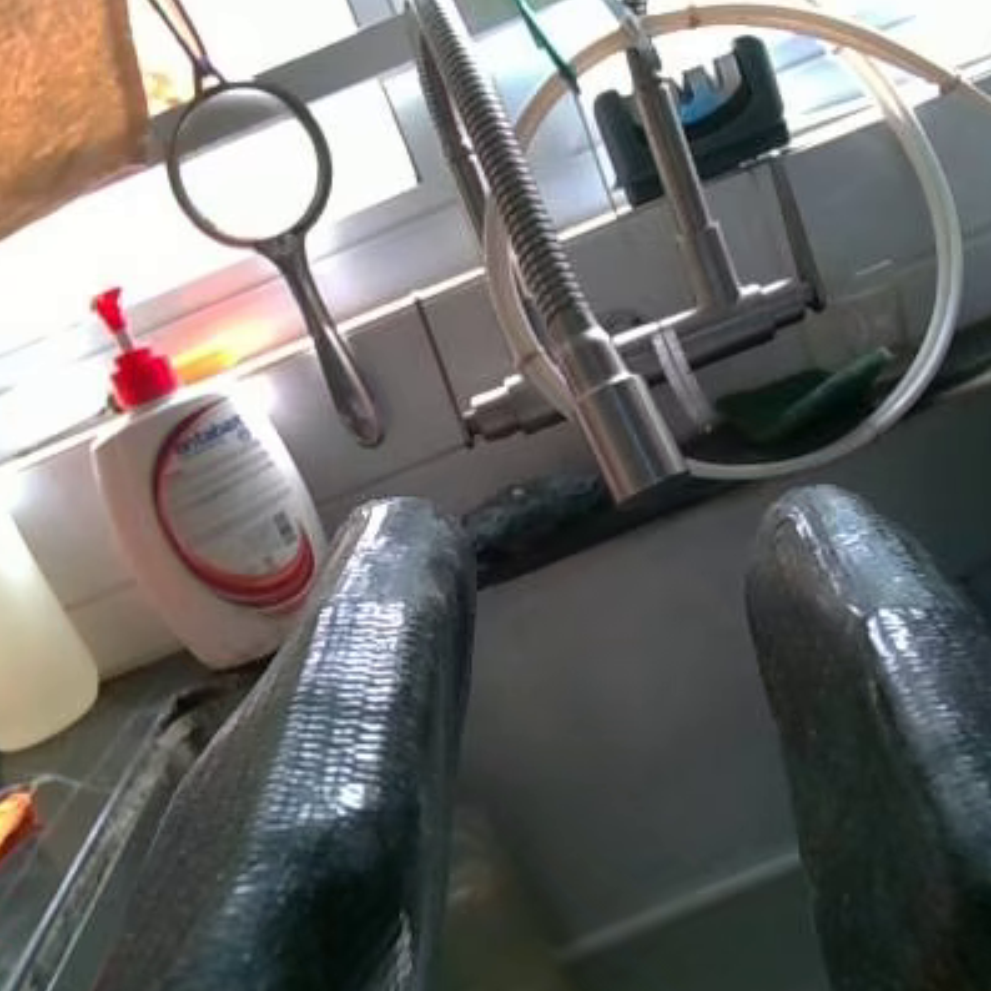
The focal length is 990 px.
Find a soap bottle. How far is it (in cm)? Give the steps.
Location: (205, 495)
Edges: (107, 512), (273, 430)
Apparent size = sqrt((273 - 107)**2 + (512 - 430)**2) = 185 px
Actual size ~ 8.5 cm
Distance from the camera = focal length * actual size / apparent size = 990 * 8.5 / 185 = 45.5 cm
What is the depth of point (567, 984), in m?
0.496
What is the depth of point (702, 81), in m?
0.497
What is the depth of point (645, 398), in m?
0.274
